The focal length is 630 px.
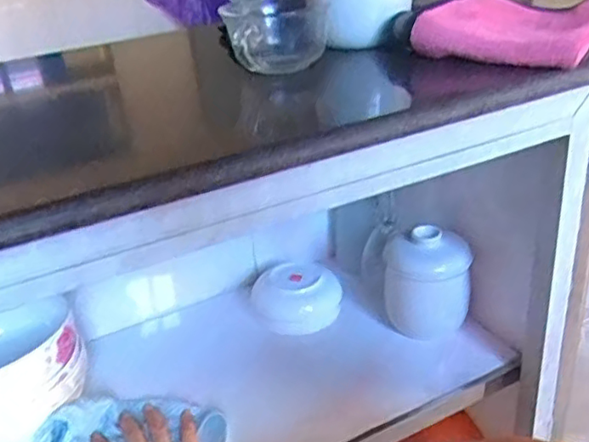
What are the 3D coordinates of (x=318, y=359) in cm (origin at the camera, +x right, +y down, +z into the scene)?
(2.8, 16.2, 73.4)

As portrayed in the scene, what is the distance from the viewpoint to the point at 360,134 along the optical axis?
0.40 metres

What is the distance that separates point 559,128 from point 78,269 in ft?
1.22

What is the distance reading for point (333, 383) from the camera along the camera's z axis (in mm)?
715

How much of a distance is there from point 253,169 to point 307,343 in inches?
16.65

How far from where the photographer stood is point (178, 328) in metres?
0.76

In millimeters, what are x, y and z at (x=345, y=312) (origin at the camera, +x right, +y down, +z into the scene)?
(61, 109, 755)

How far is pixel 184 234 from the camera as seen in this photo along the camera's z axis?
37.6cm

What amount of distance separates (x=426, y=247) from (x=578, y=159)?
0.20m

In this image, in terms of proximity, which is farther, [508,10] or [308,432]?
[308,432]

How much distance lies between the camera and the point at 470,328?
705 millimetres

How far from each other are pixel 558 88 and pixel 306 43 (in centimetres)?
21.7

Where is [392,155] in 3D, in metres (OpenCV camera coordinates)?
(0.064, -0.043, 0.415)

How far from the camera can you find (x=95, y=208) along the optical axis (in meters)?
0.33

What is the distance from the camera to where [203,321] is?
2.536 feet

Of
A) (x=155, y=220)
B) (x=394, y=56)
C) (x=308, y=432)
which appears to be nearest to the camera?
(x=155, y=220)

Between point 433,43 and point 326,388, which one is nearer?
point 433,43

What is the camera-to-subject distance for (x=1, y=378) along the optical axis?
0.57m

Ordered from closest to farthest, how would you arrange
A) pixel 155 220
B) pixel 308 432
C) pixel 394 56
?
pixel 155 220 < pixel 394 56 < pixel 308 432

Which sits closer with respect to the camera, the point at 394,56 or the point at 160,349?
the point at 394,56

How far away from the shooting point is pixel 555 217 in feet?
1.84

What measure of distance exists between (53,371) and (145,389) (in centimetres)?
17.0

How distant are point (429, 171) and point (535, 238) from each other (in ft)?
0.70
